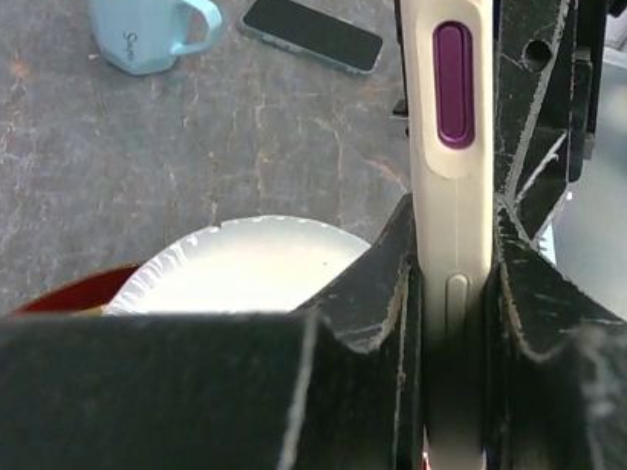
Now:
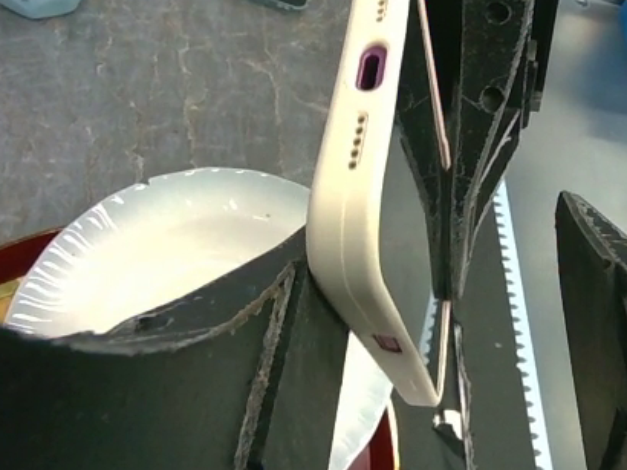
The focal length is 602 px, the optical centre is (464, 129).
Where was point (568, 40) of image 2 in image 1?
[622, 110]
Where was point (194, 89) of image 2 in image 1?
[267, 143]
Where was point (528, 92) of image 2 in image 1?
moved
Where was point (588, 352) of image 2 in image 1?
on the gripper
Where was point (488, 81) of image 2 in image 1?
moved
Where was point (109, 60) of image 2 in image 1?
[194, 114]
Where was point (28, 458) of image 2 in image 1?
on the gripper
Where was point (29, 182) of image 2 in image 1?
[118, 220]
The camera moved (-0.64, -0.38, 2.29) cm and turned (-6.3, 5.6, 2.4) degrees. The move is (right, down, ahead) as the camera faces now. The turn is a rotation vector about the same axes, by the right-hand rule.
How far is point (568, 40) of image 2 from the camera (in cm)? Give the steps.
Same point in image 1: (622, 110)
Lens distortion: small
With the camera's turn undone = (622, 110) rotated by (6.3, -5.6, -2.4) degrees = (559, 39)
Disparity in x = 559 − 568 = -9 px, too small to triangulate
Depth ≈ 77.1 cm
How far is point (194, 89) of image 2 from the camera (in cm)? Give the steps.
Same point in image 1: (267, 143)
Lens distortion: small
With the camera's turn undone = (267, 143) rotated by (6.3, -5.6, -2.4) degrees = (198, 86)
Disparity in x = 198 − 194 = 4 px, too small to triangulate
Depth ≈ 50.2 cm
